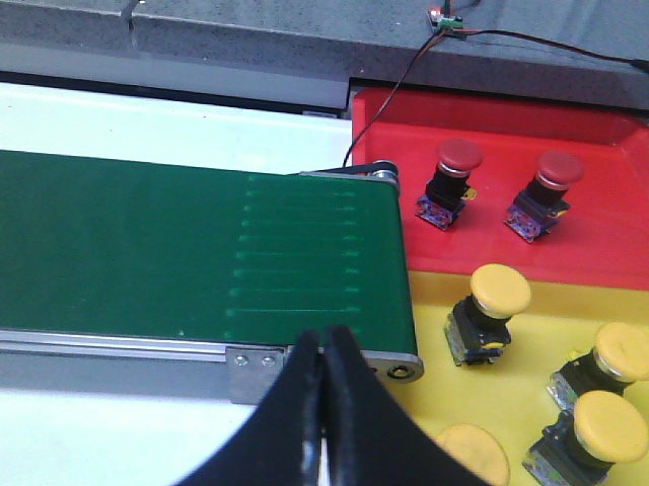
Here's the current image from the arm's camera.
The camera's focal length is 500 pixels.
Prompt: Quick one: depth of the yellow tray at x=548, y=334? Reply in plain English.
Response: 0.385 m from the camera.

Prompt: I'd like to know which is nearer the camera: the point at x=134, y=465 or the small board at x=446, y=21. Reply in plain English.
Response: That would be the point at x=134, y=465.

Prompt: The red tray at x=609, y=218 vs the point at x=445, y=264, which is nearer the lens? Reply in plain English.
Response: The point at x=445, y=264, I think.

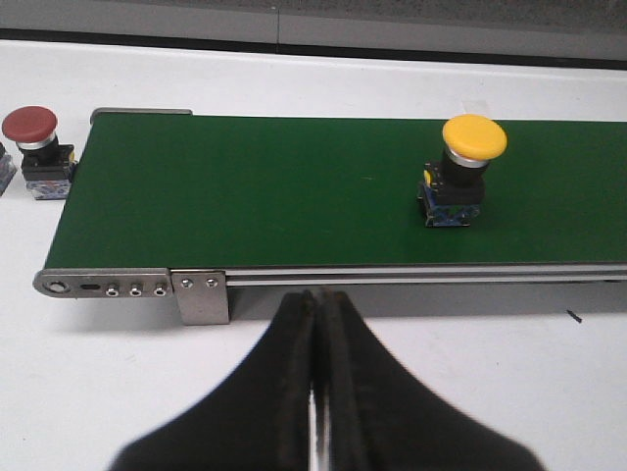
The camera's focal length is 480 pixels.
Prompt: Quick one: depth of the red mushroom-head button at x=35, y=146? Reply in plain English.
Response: 0.370 m from the camera.

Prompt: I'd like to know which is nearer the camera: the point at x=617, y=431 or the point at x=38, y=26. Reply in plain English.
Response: That would be the point at x=617, y=431.

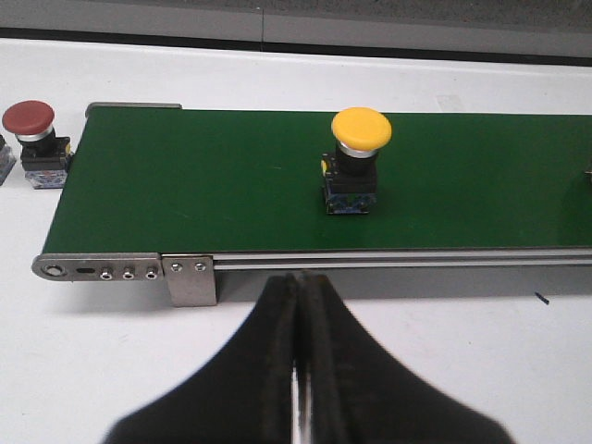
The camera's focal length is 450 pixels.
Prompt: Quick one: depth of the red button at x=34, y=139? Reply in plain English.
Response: 0.372 m from the camera.

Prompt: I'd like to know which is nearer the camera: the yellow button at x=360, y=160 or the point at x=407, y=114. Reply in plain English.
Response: That would be the yellow button at x=360, y=160.

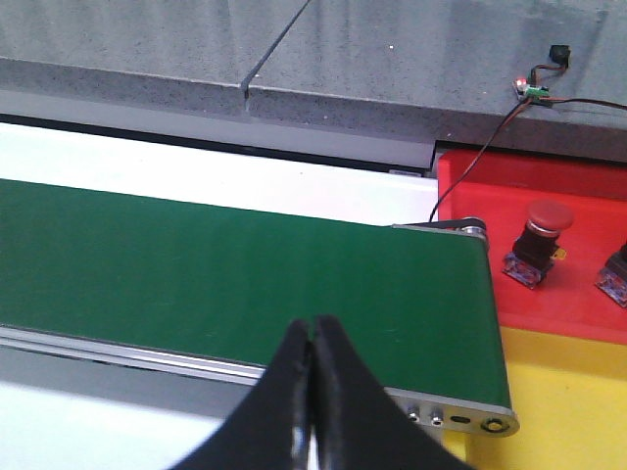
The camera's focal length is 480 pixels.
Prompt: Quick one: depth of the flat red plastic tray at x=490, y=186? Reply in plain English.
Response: 0.564 m from the camera.

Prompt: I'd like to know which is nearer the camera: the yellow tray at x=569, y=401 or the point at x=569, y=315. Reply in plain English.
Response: That would be the yellow tray at x=569, y=401.

